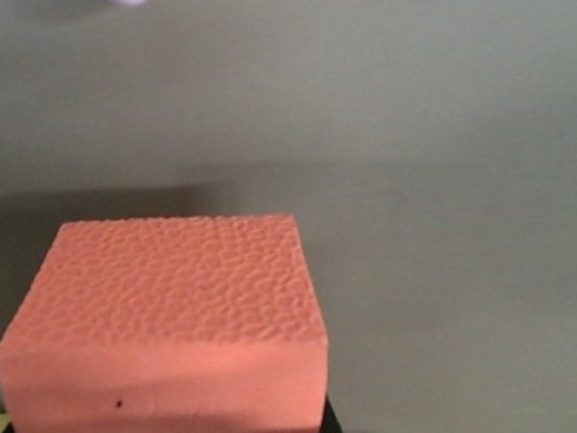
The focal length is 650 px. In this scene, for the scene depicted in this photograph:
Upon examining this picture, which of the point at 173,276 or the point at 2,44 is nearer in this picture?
the point at 173,276

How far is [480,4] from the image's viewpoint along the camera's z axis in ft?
0.645

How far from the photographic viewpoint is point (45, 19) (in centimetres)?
18.8

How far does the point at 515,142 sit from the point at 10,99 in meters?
0.164

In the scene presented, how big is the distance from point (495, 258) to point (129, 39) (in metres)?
0.145

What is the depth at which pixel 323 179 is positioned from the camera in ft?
0.714

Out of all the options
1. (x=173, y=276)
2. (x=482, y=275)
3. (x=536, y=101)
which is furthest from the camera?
(x=482, y=275)

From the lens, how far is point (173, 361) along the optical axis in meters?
0.115

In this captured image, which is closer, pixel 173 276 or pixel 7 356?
pixel 7 356

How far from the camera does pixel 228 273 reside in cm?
13.8

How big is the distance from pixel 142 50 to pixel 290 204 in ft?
0.231

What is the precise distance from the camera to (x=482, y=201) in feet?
0.738

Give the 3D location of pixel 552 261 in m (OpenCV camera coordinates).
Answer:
(0.091, 0.015, 0.237)

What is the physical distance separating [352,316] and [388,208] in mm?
44

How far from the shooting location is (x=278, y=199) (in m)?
0.219

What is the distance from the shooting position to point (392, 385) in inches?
10.05

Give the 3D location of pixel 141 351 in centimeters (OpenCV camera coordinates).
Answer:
(-2.6, 2.4, 11.4)
